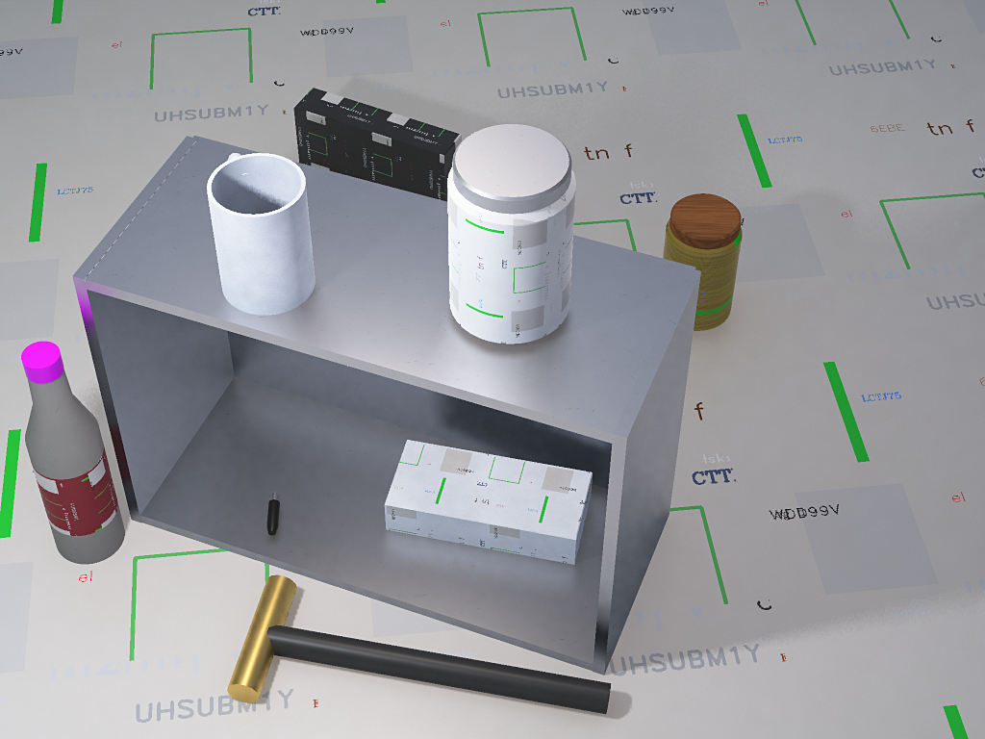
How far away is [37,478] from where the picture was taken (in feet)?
4.567

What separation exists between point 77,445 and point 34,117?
65.1cm

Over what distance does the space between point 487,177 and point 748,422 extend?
52.9cm

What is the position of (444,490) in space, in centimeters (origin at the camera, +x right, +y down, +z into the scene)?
(-4.1, 10.5, 145.9)

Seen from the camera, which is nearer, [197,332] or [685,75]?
[197,332]

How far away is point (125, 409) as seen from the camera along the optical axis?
4.596ft

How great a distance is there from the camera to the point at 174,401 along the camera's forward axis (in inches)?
58.59

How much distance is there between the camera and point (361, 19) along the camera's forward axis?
2.016m

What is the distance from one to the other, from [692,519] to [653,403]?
28.5 cm

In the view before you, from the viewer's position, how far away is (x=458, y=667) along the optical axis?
4.463ft

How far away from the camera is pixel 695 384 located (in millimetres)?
1610

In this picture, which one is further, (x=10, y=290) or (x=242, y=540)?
(x=10, y=290)

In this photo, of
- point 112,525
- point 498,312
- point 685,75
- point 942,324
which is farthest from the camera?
point 685,75

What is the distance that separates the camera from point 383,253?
1.298 m

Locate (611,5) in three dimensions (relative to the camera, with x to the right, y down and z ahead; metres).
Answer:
(0.144, -0.441, 2.040)

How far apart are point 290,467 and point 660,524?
13.26 inches

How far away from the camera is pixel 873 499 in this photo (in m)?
1.514
